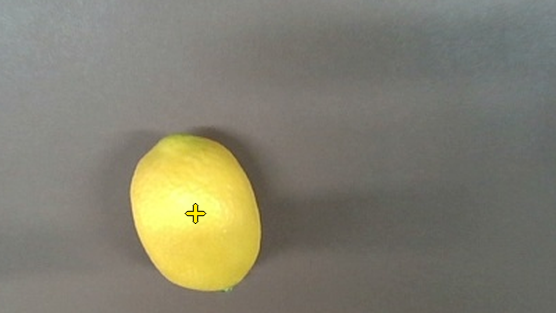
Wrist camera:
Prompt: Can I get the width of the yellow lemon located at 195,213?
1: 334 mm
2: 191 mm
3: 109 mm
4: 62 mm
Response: 4

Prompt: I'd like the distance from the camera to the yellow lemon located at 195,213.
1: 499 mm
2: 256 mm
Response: 2

